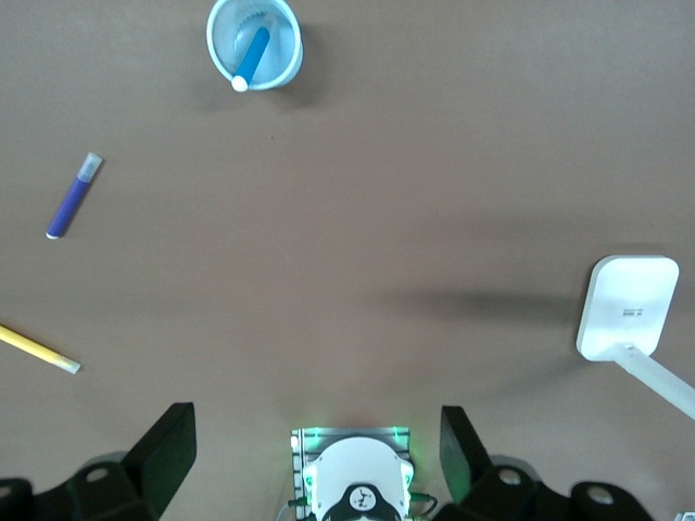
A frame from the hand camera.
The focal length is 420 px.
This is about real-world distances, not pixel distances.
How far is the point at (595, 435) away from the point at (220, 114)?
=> 779 mm.
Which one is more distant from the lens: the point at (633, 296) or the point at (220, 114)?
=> The point at (633, 296).
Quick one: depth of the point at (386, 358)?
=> 647 mm.
